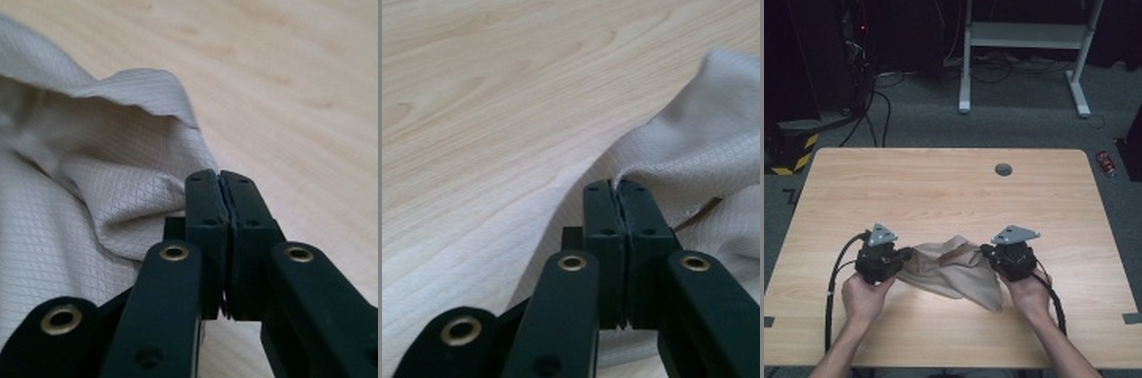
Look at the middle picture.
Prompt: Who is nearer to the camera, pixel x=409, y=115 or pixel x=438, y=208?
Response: pixel x=438, y=208

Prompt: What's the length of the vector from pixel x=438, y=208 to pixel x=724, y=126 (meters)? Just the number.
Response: 0.145

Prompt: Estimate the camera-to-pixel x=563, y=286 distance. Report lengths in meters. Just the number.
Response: 0.063

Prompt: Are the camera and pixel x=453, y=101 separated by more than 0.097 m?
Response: yep

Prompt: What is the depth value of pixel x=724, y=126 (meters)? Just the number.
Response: 0.142

